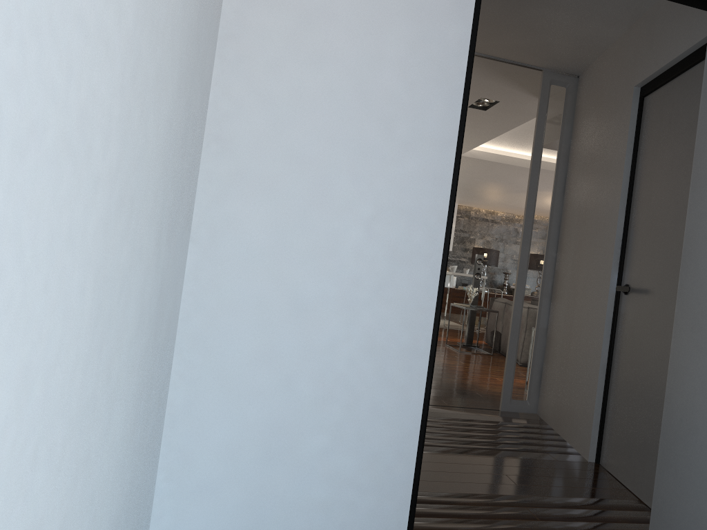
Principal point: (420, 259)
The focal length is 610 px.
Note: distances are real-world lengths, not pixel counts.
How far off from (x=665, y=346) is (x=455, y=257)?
1075 centimetres

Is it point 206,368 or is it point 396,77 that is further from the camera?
point 396,77

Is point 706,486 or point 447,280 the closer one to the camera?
point 706,486

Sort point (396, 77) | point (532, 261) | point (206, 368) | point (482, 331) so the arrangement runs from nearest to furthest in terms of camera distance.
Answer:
point (206, 368) → point (396, 77) → point (532, 261) → point (482, 331)

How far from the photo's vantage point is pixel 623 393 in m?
3.13

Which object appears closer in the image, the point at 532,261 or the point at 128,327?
the point at 128,327

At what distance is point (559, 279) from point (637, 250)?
114 centimetres

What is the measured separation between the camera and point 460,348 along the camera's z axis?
7492mm

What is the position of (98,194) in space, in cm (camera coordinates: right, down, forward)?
(-41, -8, 78)

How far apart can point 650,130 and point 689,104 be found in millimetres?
400

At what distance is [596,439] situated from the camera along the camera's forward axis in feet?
11.0

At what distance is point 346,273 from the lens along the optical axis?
6.17 feet

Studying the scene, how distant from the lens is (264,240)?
1.82 meters

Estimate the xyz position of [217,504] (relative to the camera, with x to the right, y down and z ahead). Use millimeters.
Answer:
(-600, 723, 1791)

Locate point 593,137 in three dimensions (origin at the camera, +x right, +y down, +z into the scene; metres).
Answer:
(1.13, -0.79, 3.97)

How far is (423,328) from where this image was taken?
1942 millimetres

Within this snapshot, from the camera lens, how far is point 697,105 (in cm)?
275

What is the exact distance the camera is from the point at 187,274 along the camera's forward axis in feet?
5.79

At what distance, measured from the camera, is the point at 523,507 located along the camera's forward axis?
252cm

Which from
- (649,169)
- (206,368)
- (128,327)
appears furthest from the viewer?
(649,169)

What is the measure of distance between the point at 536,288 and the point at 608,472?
1551mm

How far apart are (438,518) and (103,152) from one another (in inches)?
76.1

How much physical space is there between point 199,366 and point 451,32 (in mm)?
1297
